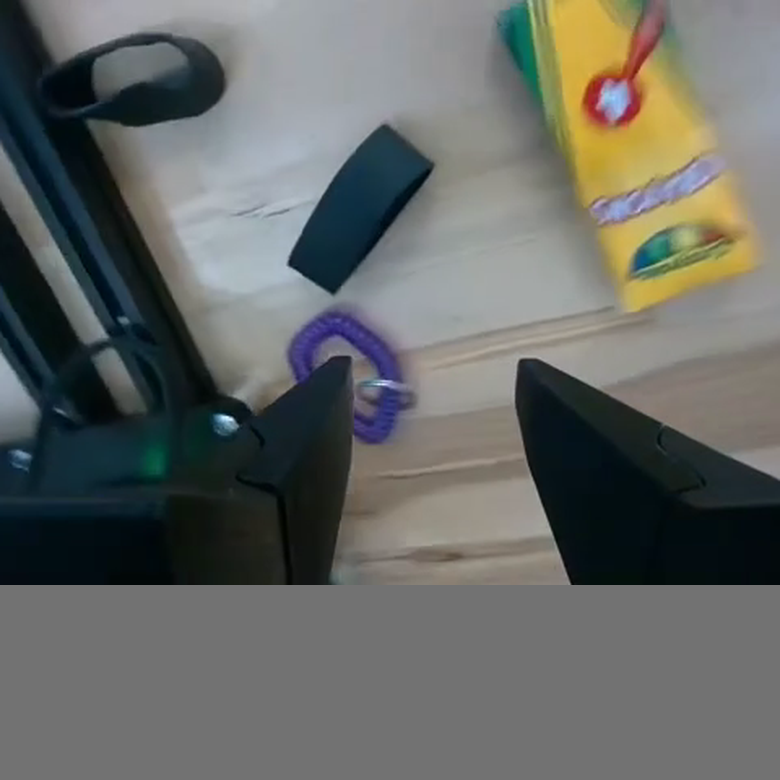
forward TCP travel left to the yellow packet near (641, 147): 5 cm
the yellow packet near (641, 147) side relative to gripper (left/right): Right
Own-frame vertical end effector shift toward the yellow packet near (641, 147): Up
